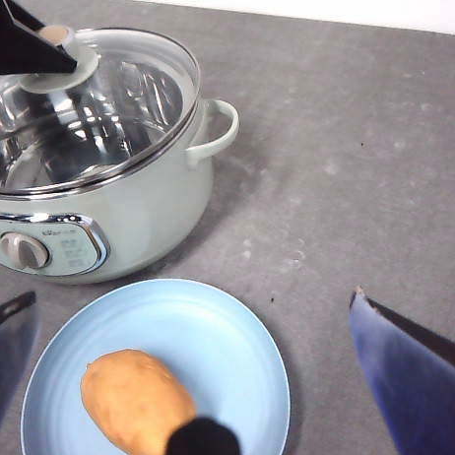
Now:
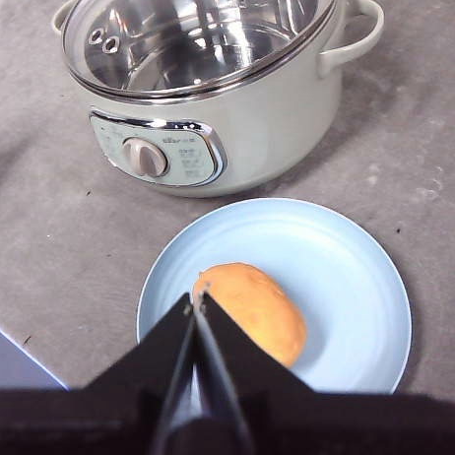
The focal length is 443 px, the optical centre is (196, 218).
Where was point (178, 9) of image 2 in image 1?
[55, 104]
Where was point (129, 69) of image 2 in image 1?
[7, 163]
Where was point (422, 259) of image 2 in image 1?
[294, 325]
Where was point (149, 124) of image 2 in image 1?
[27, 219]
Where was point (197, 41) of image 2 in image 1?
[77, 133]
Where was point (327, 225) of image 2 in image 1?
[210, 301]
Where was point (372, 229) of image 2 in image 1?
[250, 301]
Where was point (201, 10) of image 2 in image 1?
[78, 105]
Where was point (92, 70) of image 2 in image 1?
out of view
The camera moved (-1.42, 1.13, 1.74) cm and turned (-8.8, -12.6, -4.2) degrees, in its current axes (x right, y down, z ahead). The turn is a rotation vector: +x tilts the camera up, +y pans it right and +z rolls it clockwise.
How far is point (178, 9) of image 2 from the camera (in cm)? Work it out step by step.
In image 1: (55, 104)
Lens distortion: small
With the camera's turn undone = (55, 104) rotated by (8.8, 12.6, 4.2) degrees = (163, 28)
Parallax in y = 28 − 9 = 19 px
Pixels from centre = 28 − 218 = -190 px
Depth = (focal length × move down − pixels from centre × move ahead) / parallax = (443 × 1.13 − (-190) × 1.74) / 19 = (500.59 − (-330.6)) / 19 = 831.19 / 19 = 43.7 cm
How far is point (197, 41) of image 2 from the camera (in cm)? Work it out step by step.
In image 1: (77, 133)
Lens distortion: small
With the camera's turn undone = (77, 133) rotated by (8.8, 12.6, 4.2) degrees = (183, 58)
Parallax in y = 58 − 41 = 17 px
Pixels from centre = 58 − 218 = -160 px
Depth = (focal length × move down − pixels from centre × move ahead) / parallax = (443 × 1.13 − (-160) × 1.74) / 17 = (500.59 − (-278.4)) / 17 = 778.99 / 17 = 45.8 cm
